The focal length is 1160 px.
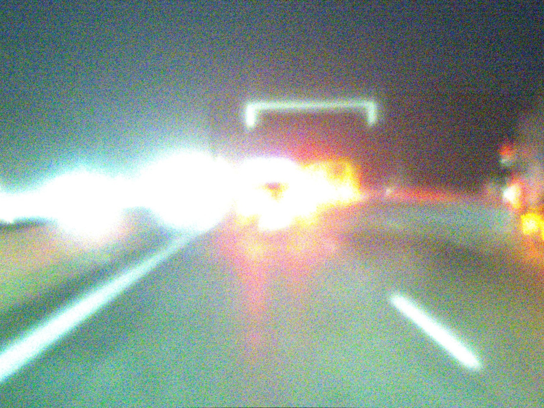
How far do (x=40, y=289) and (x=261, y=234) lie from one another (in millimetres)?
15512

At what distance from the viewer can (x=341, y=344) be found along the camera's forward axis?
10.8m

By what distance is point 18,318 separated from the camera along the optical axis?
1295 centimetres

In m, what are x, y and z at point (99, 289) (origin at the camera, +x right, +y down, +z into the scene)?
(-2.27, 1.12, 15.33)

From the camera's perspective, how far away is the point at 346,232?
101 ft

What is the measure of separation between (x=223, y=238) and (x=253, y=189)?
148cm

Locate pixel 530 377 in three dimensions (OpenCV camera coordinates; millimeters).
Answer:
(1974, 1315, 8884)

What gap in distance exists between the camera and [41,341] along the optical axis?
10.9 meters

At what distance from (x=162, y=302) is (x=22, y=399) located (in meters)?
5.92

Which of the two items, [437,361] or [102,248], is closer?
[437,361]

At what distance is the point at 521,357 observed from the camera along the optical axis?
32.8 feet

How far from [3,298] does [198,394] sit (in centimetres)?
589

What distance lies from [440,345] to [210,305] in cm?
355

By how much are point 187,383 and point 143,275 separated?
10.1 metres

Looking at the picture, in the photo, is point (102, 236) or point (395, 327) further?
point (102, 236)

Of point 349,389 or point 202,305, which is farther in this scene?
point 202,305

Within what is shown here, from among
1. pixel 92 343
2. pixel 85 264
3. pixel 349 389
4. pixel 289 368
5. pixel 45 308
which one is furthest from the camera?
pixel 85 264

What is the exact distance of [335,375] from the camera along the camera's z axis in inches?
357

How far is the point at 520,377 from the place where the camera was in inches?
355

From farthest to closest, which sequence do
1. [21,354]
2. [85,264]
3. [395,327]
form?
[85,264] > [395,327] > [21,354]

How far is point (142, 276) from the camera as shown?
1895 centimetres

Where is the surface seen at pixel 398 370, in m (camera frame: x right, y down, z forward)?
(1.01, 1.32, 9.32)

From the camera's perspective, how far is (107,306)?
14.4m
